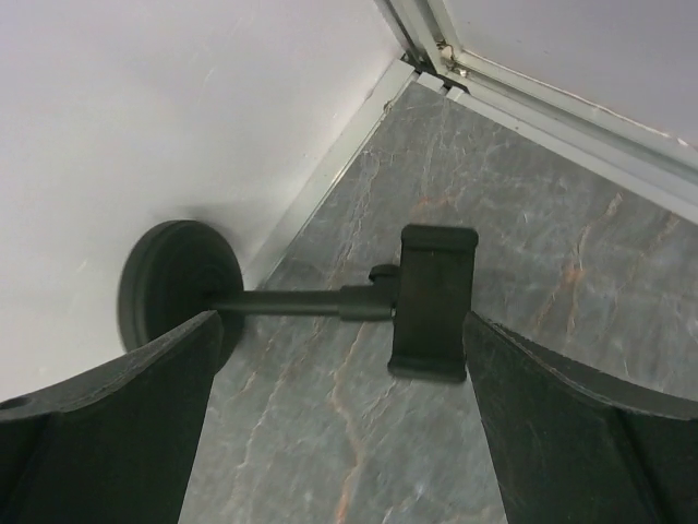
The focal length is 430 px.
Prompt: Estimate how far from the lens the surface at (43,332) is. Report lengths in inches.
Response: 10.9

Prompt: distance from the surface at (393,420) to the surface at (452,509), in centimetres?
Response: 5.7

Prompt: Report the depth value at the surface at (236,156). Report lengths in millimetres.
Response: 295

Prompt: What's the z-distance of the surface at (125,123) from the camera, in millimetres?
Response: 235

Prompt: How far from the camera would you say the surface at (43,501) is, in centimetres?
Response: 6.5

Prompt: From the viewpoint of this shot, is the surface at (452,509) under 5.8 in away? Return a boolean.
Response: False

